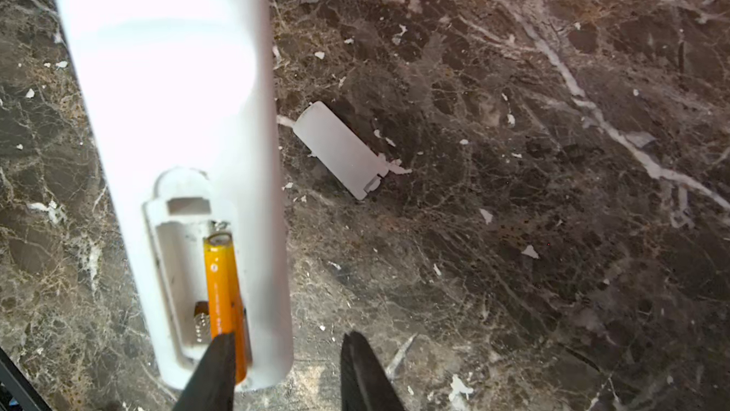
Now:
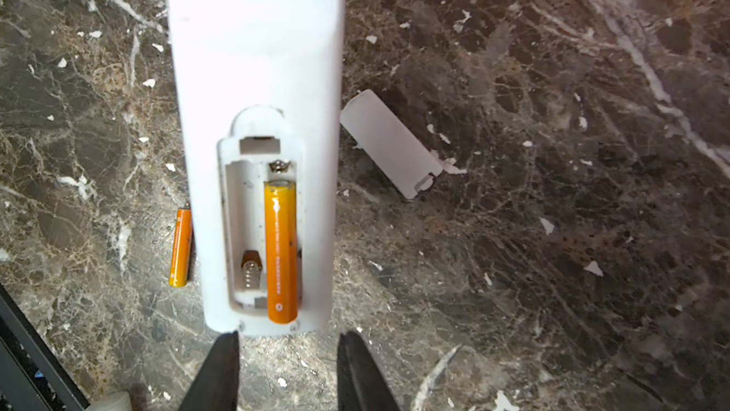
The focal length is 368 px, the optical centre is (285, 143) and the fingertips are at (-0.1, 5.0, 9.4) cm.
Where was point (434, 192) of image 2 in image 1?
[383, 192]
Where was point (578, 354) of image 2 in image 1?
[522, 333]
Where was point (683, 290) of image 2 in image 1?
[609, 265]
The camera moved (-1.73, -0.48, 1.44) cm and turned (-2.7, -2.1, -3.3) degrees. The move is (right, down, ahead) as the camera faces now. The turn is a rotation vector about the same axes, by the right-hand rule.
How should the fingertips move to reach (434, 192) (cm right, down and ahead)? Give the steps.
Same point in image 1: (383, 192)
Lens distortion: small
Corrected for the turn = (383, 192) rotated by (2.7, 2.1, 3.3) degrees = (394, 181)
Disparity in x = 394 − 434 = -40 px
Pixels from centre = 394 − 285 = 109 px
Depth = (focal length × move right − pixels from centre × move ahead) ÷ disparity = (368 × (-1.73) − 109 × 1.44) ÷ (-40) = (-636.64 − 156.96) ÷ (-40) = -793.6 ÷ (-40) = 19.8 cm
Right of the camera ≈ 8.1 cm
Down from the camera ≈ 2.5 cm
From the fingertips = (right, down, depth) − fingertips = (8.1, 2.5, 19.8) − (-0.1, 5.0, 9.4) = (8.2, -2.5, 10.4) cm
Between the fingers? no
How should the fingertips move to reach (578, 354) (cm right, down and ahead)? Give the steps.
Same point in image 1: (522, 333)
Lens distortion: small
Corrected for the turn = (522, 333) rotated by (2.7, 2.1, 3.3) degrees = (525, 329)
Disparity in x = 525 − 578 = -53 px
Pixels from centre = 525 − 285 = 240 px
Depth = (focal length × move right − pixels from centre × move ahead) ÷ disparity = (368 × (-1.73) − 240 × 1.44) ÷ (-53) = (-636.64 − 345.6) ÷ (-53) = -982.24 ÷ (-53) = 18.5 cm
Right of the camera ≈ 14.8 cm
Down from the camera ≈ 9.9 cm
From the fingertips = (right, down, depth) − fingertips = (14.8, 9.9, 18.5) − (-0.1, 5.0, 9.4) = (14.9, 4.9, 9.1) cm
Between the fingers? no
